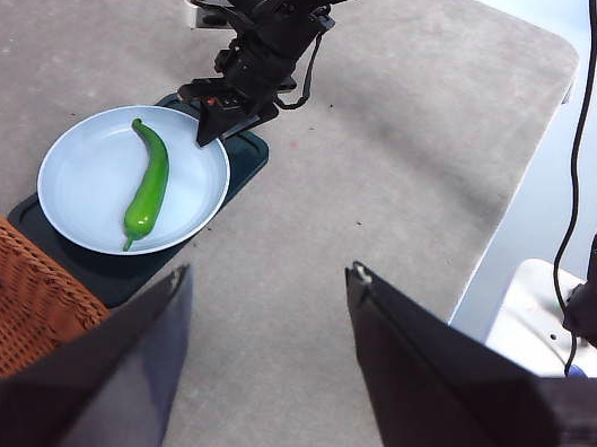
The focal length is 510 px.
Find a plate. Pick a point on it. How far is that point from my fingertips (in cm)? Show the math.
Where the fingertips would meet: at (271, 280), depth ≈ 13.3 cm
Plate: at (94, 167), depth ≈ 58.5 cm
Ahead = object depth - fingertip depth = 58.5 - 13.3 = 45.2 cm
Right of the fingertips ≈ -20.2 cm
Down from the fingertips ≈ -3.7 cm
Straight-line distance = √(ahead² + right² + down²) = √(45.2² + (-20.2)² + (-3.7)²) = 49.6 cm
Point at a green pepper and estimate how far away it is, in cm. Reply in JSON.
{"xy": [141, 215], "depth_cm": 52.4}
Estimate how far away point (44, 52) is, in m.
0.70
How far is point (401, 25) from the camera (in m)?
0.81
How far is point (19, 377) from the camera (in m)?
0.08
